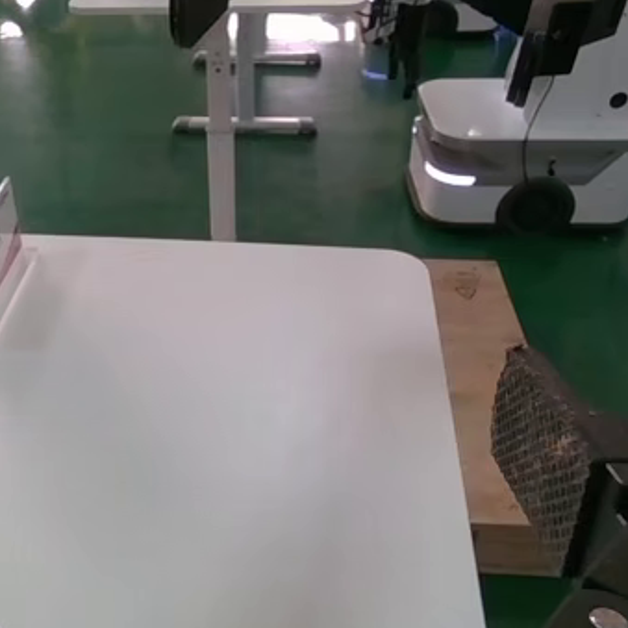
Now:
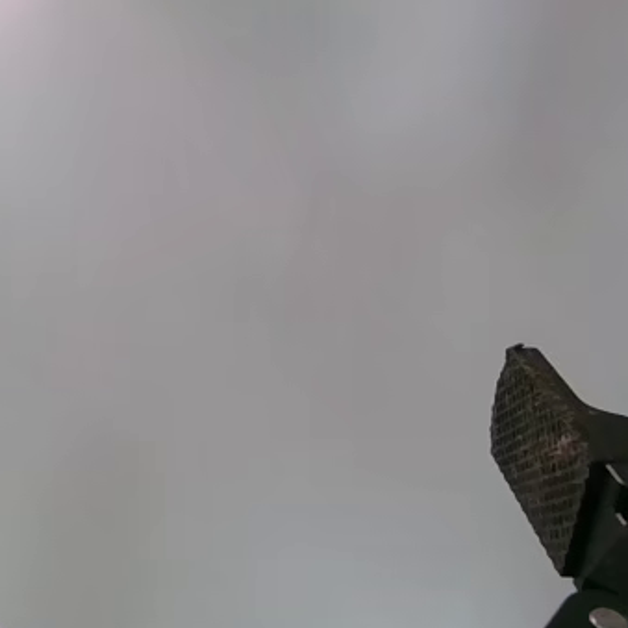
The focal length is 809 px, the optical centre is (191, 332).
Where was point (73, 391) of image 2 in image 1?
out of view
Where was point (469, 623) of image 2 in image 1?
out of view
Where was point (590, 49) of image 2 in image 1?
[369, 509]
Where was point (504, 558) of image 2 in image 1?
out of view
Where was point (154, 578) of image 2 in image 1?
out of view
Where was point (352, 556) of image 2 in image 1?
out of view
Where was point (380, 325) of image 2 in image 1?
out of view
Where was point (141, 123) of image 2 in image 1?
out of view
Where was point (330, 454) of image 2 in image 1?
out of view
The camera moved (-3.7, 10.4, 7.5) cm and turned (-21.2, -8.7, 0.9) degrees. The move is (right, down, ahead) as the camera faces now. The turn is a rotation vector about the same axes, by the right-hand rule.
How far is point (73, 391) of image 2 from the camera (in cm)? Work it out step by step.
Match in image 1: out of view, so can't triangulate
Estimated depth ~ 48.6 cm
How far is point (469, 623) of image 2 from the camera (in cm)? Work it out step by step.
Match in image 1: out of view, so can't triangulate
Estimated depth ~ 41.0 cm
